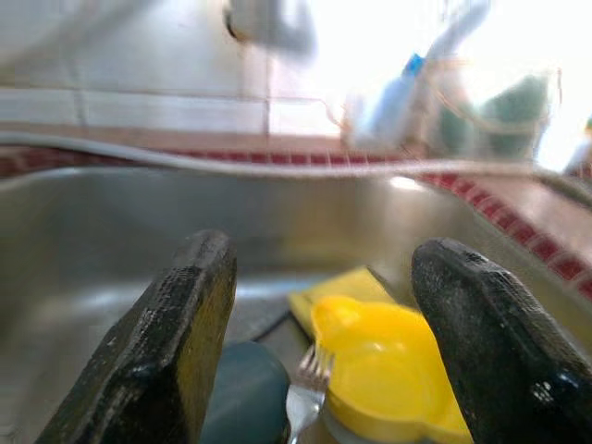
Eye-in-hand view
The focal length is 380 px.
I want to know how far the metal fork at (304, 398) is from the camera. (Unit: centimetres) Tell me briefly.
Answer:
The distance from the camera to the metal fork at (304, 398) is 25.0 centimetres.
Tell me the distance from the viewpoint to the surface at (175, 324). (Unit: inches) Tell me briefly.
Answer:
The camera is separated from the surface at (175, 324) by 2.4 inches.
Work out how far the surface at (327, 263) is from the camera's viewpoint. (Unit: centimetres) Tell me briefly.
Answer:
The surface at (327, 263) sits 40.0 centimetres from the camera.
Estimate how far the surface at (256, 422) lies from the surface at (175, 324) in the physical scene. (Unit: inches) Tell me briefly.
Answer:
distance from the surface at (175, 324) to the surface at (256, 422) is roughly 7.8 inches
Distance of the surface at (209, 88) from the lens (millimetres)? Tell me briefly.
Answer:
From the viewpoint of this photo, the surface at (209, 88) is 384 millimetres away.
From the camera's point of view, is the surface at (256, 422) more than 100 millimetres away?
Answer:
Yes
